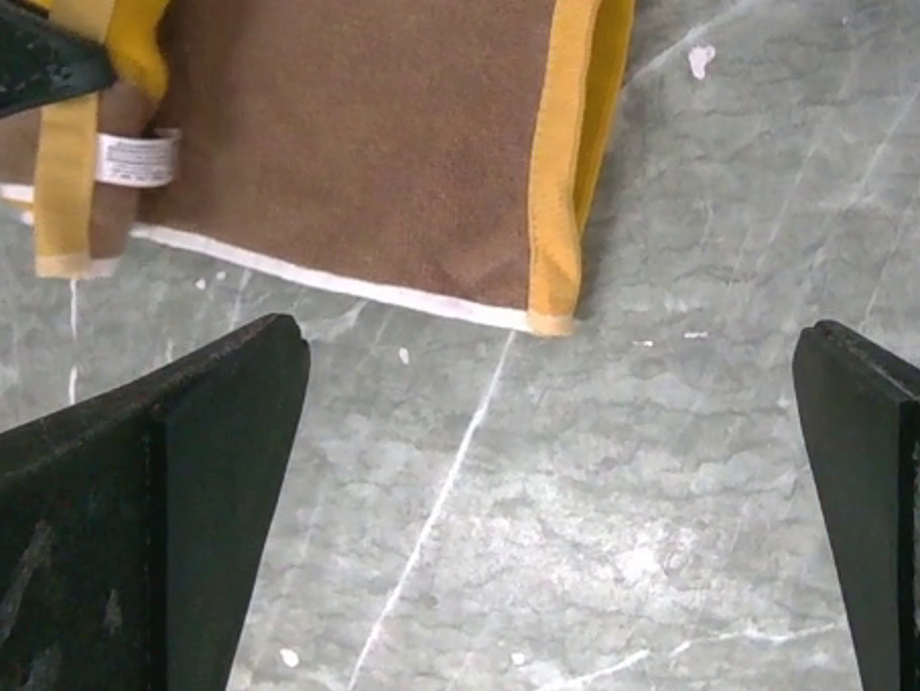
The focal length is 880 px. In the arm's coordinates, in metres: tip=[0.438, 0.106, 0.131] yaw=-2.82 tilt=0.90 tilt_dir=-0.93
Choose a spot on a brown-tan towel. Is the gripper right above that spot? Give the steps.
Brown-tan towel: at (397, 47)
Where the gripper would land: (719, 278)
Error right in the image ≈ -0.104 m
Error up in the image ≈ 0.073 m
Image right, in the arm's axes = (cos(yaw), sin(yaw)) = (cos(-2.82), sin(-2.82)) = (-0.949, -0.316)
Image up, in the arm's axes = (-sin(yaw), cos(yaw)) = (0.316, -0.949)
Move = error right × image right + error up × image up = -0.104 × (-0.949, -0.316) + 0.073 × (0.316, -0.949) = (0.122, -0.036) m
Target = tip + move = (0.438, 0.106) + (0.122, -0.036) = (0.560, 0.070) m
Length of the move = √(0.122² + (-0.036)²) = 0.127 m
Lined up (within 0.02 m)? 0.127 ≥ 0.02, so no
